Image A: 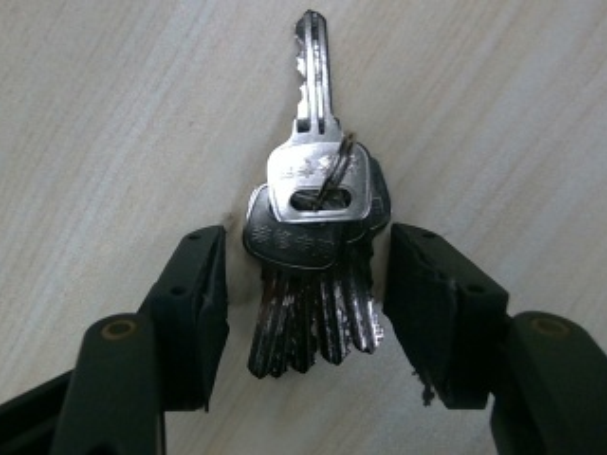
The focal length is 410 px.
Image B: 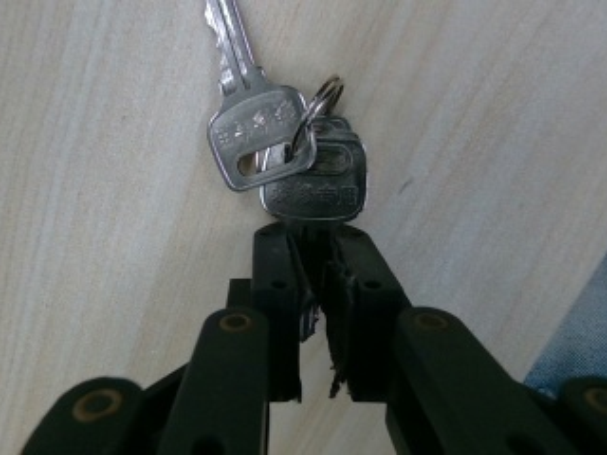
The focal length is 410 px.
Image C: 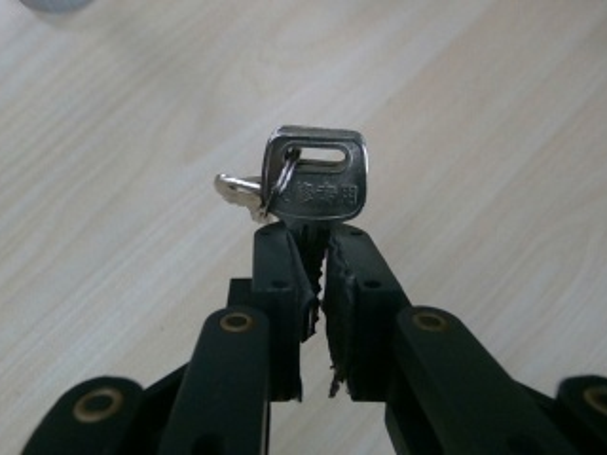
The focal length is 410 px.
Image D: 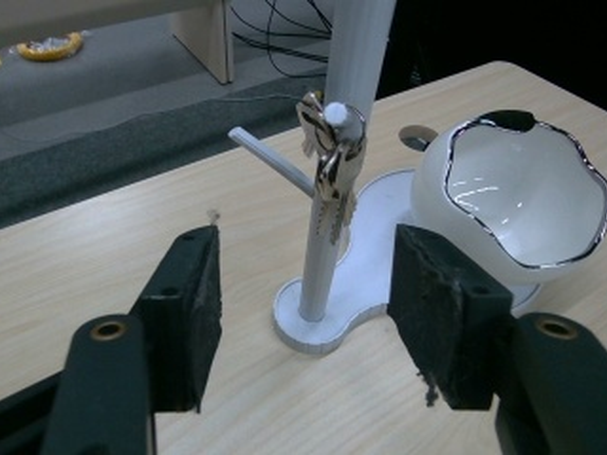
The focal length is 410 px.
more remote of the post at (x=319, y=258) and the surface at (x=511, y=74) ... surface at (x=511, y=74)
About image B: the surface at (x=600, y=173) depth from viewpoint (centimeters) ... 11.0
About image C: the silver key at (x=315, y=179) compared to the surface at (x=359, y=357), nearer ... surface at (x=359, y=357)
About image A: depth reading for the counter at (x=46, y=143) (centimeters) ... 10.1
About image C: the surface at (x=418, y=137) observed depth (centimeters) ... 23.7
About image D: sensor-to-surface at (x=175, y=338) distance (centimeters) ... 7.1
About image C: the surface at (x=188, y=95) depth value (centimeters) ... 22.8
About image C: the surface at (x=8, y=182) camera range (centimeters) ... 20.9
